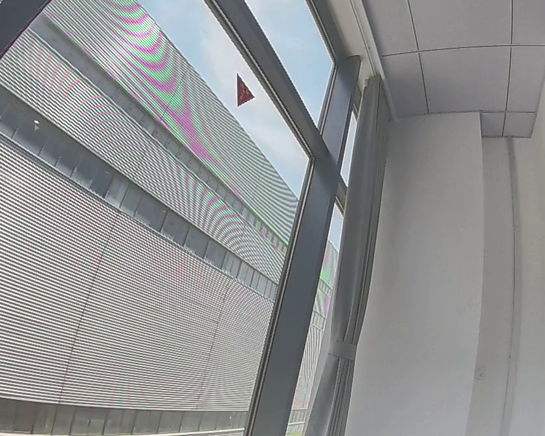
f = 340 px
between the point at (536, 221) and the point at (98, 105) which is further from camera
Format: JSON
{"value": "point at (536, 221)"}

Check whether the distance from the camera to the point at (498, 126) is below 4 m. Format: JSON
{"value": true}

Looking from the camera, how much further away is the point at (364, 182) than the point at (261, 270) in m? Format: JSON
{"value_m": 0.67}

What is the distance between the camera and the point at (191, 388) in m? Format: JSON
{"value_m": 0.97}

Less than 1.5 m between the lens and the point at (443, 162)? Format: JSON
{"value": false}

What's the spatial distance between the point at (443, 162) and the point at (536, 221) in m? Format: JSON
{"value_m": 0.73}

